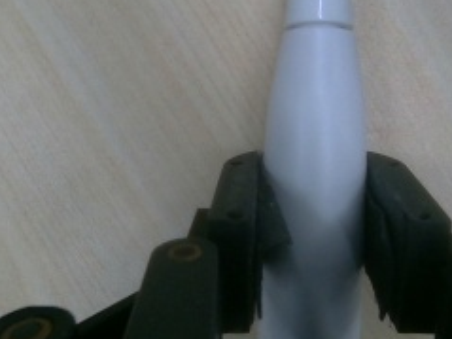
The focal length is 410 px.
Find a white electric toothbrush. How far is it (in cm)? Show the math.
Pixel: (312, 120)
Edges: (265, 156), (365, 158)
Span in the image = √((365 - 265)² + (158 - 156)²) = 100 px
Actual span ≈ 2.1 cm
Depth = focal length × actual span / span in the image = 410 × 2.1 / 100 = 8.6 cm
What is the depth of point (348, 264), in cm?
8.6
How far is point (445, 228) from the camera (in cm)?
7.1
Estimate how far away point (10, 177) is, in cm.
11.4
